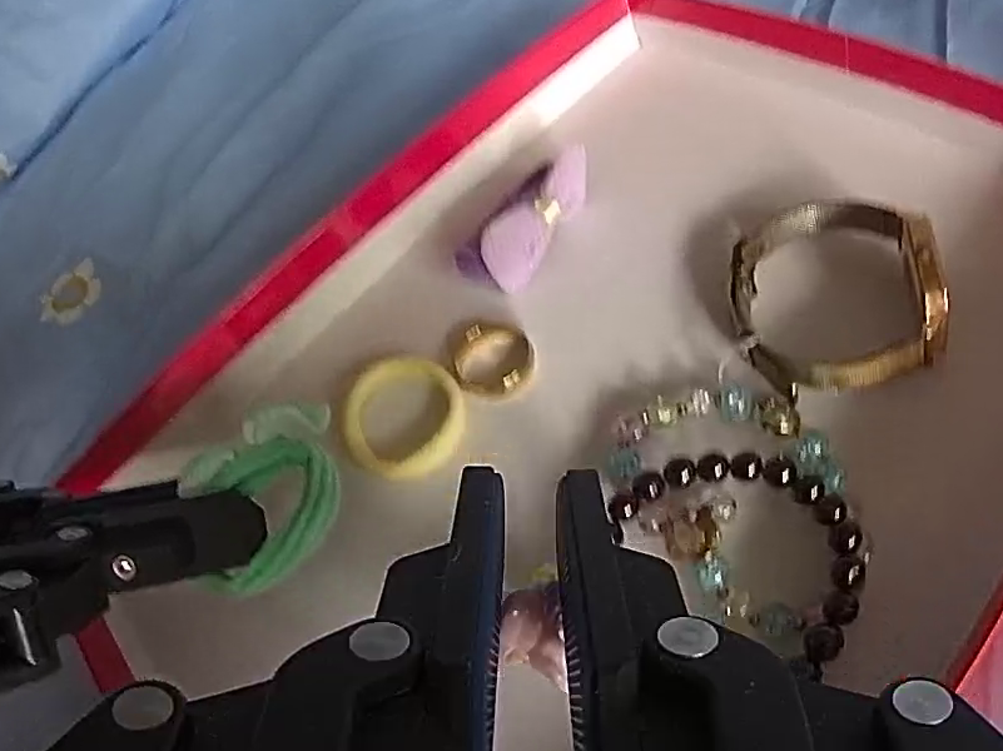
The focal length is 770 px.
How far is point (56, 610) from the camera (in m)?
0.11
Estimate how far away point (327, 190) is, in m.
0.32
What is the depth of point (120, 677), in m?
0.16
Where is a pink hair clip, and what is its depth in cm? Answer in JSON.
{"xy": [507, 248], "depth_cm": 22.4}
